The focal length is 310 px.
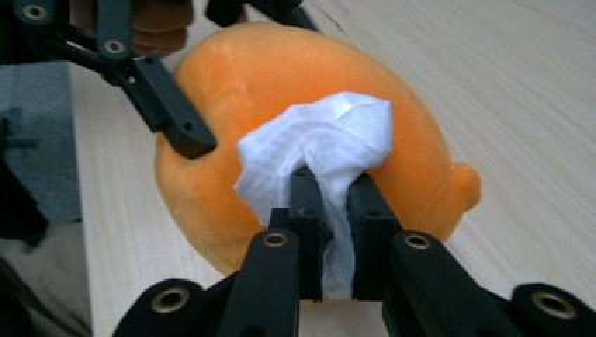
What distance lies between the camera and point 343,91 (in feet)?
0.32

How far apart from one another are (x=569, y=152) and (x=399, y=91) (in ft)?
0.71

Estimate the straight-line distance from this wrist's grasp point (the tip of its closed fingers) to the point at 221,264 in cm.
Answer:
5.0

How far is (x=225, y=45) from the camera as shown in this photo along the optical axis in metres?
0.11

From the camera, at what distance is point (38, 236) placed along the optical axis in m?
0.29

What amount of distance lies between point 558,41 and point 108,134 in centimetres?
43.8

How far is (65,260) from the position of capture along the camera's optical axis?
253 mm

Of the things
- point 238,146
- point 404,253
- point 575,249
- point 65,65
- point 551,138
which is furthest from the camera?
point 65,65

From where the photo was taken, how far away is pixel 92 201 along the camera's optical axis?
0.21m

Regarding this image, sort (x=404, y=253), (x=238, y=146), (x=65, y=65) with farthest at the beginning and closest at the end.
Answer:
(x=65, y=65) > (x=238, y=146) > (x=404, y=253)

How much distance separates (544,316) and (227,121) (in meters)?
0.09

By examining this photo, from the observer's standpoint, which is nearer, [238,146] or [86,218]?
[238,146]

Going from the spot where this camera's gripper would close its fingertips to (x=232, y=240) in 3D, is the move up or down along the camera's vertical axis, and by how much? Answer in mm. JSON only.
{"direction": "down", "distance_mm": 18}

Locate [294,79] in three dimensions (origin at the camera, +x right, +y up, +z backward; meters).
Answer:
(-0.001, 0.029, -0.099)

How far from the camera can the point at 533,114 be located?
255 mm

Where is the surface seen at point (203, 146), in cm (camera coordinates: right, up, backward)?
(-2.9, 0.7, -9.5)

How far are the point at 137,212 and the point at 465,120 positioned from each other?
0.26 m

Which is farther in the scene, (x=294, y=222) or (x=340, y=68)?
(x=340, y=68)

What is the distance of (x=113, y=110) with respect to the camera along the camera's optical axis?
255 mm

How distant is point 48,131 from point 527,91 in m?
1.40

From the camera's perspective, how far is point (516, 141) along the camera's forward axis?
23.8 cm

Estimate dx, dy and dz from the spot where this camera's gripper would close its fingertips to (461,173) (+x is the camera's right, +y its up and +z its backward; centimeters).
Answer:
(5.5, 0.5, -0.7)

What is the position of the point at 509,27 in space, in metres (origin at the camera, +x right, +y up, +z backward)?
(0.230, 0.153, -0.329)

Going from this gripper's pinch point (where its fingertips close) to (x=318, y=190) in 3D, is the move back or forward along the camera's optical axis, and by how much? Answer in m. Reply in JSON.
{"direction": "back", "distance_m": 0.030}

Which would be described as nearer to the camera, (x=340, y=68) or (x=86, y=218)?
(x=340, y=68)

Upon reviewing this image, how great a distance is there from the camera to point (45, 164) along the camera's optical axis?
1030 mm

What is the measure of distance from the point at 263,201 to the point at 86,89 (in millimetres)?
261
